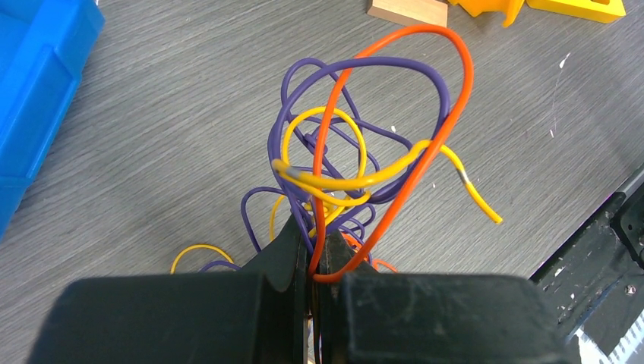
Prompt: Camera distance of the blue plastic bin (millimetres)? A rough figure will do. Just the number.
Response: 168

